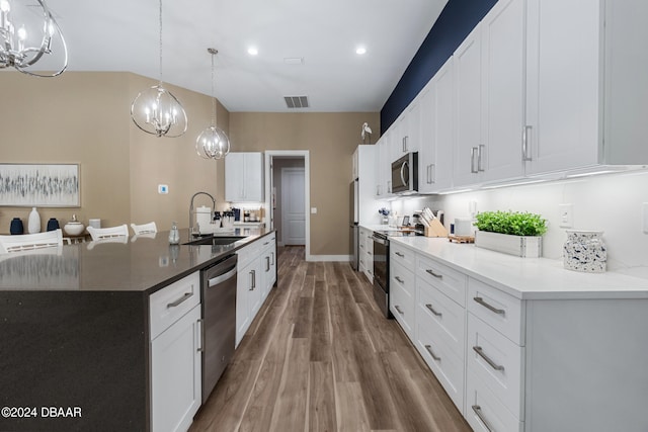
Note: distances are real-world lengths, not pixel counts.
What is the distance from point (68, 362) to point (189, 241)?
1.52 metres

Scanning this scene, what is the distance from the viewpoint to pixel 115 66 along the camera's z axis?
421 cm

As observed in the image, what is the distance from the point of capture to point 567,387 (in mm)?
1018

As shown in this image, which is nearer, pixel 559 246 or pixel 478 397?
pixel 478 397

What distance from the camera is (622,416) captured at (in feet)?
3.34

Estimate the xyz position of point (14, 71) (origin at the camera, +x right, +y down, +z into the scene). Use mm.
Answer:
(-4851, -2271, 4348)

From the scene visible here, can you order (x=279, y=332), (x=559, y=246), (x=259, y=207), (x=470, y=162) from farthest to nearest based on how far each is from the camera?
(x=259, y=207), (x=279, y=332), (x=470, y=162), (x=559, y=246)

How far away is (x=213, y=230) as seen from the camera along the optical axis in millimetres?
2859

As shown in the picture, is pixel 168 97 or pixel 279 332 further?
pixel 168 97

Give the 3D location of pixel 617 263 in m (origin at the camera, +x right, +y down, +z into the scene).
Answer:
(1.32, 0.21, 1.25)

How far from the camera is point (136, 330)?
95cm

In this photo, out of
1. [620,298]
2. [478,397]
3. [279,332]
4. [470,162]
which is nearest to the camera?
[620,298]

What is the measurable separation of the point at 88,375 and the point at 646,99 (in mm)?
2190

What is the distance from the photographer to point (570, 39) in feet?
3.72

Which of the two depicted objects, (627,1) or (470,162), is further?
(470,162)

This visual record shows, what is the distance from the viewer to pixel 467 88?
1.95 m

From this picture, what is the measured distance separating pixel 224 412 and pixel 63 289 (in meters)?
1.11

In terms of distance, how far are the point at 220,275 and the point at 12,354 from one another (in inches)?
33.9

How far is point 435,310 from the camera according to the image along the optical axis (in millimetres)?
1764

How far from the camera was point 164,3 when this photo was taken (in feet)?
9.40

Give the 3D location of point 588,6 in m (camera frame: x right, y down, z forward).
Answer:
(1.01, -0.80, 1.06)

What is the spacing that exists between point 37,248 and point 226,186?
12.9 feet

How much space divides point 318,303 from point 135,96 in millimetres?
4336
